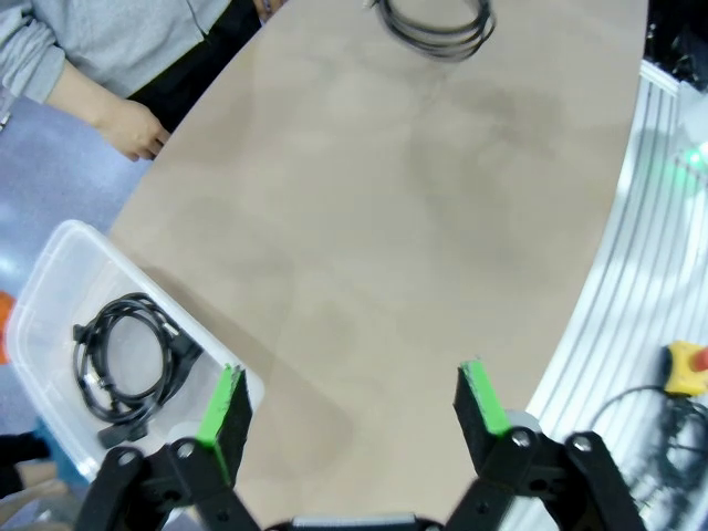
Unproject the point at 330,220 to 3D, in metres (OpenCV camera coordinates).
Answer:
(-0.028, -0.062, 0.478)

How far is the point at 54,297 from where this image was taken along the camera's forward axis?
0.430 m

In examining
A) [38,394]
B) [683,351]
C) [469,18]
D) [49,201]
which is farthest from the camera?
[49,201]

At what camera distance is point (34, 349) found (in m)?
0.415

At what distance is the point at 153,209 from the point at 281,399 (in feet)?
1.051

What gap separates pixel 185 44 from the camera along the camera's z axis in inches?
22.41

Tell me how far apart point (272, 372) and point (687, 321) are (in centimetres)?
67.5

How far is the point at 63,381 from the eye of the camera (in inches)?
17.32

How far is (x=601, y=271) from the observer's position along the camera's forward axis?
21.98 inches

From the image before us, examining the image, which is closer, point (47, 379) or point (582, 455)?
point (582, 455)

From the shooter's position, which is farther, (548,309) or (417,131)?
(417,131)

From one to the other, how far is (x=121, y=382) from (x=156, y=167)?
1.024 feet

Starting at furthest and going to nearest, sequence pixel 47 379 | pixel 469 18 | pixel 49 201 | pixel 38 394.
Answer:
pixel 49 201 → pixel 469 18 → pixel 47 379 → pixel 38 394

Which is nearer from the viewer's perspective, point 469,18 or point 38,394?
point 38,394

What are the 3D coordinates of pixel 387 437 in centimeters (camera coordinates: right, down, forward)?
(3.8, 18.0, 41.0)

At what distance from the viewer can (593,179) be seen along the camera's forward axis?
449mm

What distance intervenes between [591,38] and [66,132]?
2.447 meters

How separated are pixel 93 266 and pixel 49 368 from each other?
16.2cm

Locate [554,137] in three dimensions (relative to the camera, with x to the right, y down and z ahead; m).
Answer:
(0.270, -0.180, 0.469)

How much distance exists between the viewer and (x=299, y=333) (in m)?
0.450

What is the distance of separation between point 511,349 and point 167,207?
1.573 ft

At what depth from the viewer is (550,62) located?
499 mm

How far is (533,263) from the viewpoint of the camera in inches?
17.14
